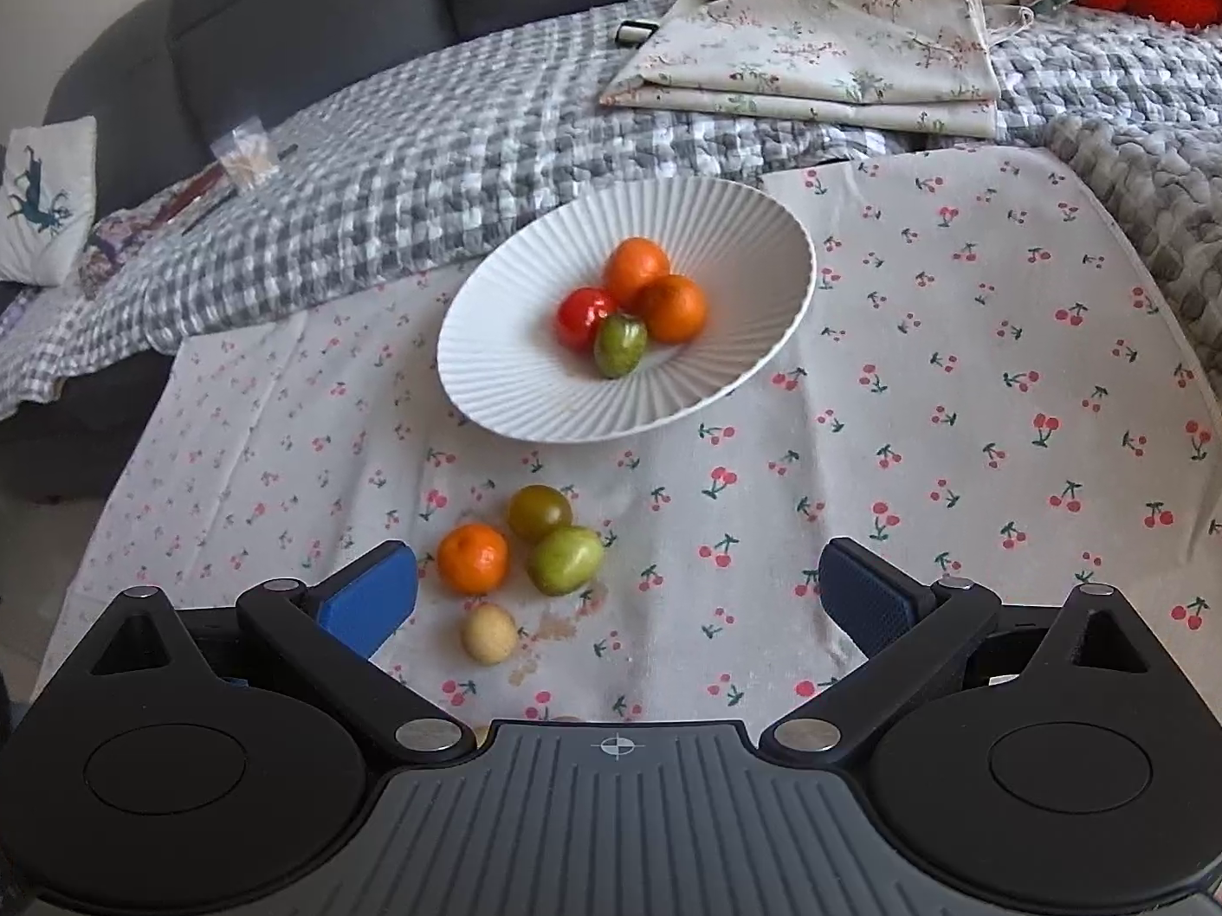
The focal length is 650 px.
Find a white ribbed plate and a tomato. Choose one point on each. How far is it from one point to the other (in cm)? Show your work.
White ribbed plate: pixel (505, 372), depth ≈ 35.6 cm
Tomato: pixel (582, 310), depth ≈ 35.7 cm
Gap in the image plane ≈ 5.5 cm
Depth gap = 35.7 - 35.6 = 0.1 cm
Total distance = √(gap in the image plane² + depth gap²) = √(5.5² + 0.1²) = 5.5 cm
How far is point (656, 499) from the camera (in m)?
0.298
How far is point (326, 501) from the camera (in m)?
0.370
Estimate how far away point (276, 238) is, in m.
0.539
